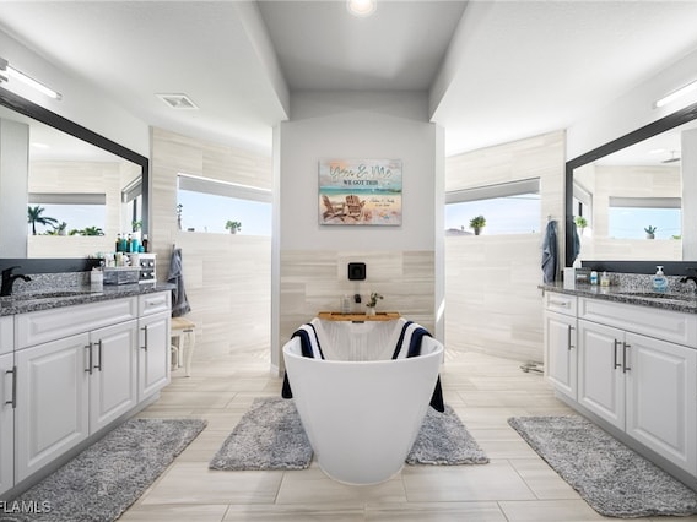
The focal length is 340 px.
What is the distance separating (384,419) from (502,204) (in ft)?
11.0

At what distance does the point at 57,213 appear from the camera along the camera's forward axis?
2531mm

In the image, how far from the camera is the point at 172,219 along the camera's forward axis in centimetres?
376

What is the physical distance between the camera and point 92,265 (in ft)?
9.28

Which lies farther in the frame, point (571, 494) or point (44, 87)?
point (44, 87)

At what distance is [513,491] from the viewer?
5.43 ft

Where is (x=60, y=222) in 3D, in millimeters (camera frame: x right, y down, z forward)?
(-2084, -282, 2566)

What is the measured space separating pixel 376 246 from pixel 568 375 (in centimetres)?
189

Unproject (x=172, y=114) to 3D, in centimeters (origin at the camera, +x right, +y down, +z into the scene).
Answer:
(-166, -139, 330)

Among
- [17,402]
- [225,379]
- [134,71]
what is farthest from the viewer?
[225,379]

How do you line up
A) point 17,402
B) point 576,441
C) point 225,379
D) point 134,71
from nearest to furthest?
1. point 17,402
2. point 576,441
3. point 134,71
4. point 225,379

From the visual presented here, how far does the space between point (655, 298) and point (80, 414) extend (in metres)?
3.30

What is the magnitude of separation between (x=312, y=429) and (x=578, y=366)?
1.94m

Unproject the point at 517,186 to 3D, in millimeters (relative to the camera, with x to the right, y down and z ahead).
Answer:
(1974, -868, 3943)

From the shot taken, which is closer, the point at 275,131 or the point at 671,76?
the point at 671,76

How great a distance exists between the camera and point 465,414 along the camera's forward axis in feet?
8.18

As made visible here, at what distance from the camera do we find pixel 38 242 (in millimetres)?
2420

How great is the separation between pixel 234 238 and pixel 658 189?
4072 millimetres

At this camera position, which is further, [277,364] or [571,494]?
[277,364]

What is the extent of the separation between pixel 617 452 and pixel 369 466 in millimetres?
1481

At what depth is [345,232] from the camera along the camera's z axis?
11.0 feet

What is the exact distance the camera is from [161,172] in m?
3.69

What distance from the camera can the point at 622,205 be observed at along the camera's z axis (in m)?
2.78
